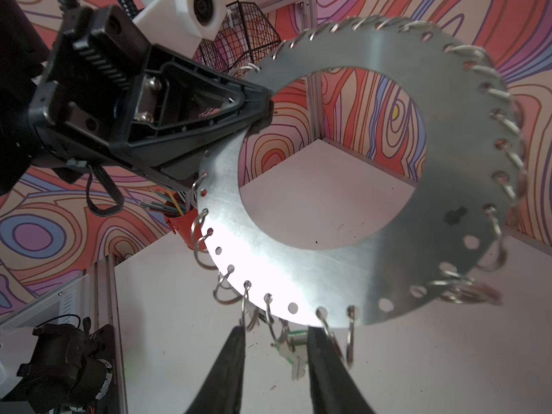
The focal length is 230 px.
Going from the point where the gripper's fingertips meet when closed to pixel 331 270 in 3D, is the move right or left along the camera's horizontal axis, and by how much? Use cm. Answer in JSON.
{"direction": "right", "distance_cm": 2.2}

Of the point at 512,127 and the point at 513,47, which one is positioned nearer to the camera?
the point at 512,127

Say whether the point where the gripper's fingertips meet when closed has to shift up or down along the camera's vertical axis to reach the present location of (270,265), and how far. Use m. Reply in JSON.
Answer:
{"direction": "up", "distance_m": 0.026}

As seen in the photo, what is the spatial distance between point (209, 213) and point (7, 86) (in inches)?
6.00

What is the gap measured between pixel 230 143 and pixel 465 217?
4.48 inches

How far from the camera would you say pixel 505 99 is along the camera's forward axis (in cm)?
8.6

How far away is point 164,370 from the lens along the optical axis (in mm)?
407

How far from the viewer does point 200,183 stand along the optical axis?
13.3 cm

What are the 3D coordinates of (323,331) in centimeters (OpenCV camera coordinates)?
(1.8, 4.4, 8.8)

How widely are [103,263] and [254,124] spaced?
0.68 meters

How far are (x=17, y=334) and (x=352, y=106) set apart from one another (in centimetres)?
79.7

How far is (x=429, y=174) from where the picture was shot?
0.296 ft

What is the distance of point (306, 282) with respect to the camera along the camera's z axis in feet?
0.31

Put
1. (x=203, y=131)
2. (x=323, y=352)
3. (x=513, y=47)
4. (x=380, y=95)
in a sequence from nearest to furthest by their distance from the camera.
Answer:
(x=323, y=352) < (x=203, y=131) < (x=513, y=47) < (x=380, y=95)

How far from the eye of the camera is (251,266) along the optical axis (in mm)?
106

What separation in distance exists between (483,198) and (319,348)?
0.246 ft

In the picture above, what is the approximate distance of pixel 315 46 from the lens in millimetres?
132

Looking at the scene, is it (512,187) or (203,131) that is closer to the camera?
(512,187)

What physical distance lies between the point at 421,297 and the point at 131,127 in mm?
155

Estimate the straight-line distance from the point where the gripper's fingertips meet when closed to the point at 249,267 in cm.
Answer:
3.0

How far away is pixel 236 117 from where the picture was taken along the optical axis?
131mm

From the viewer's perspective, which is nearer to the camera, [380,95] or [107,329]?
[107,329]

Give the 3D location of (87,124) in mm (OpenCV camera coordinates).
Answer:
(-102, -42, 125)

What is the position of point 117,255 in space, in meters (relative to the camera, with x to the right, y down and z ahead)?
(-0.444, 0.127, 0.644)

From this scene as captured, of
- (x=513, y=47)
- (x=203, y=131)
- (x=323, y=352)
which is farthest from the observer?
(x=513, y=47)

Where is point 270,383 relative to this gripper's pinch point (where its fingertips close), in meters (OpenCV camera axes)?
(-0.008, 0.207, 0.267)

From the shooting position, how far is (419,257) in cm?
8.4
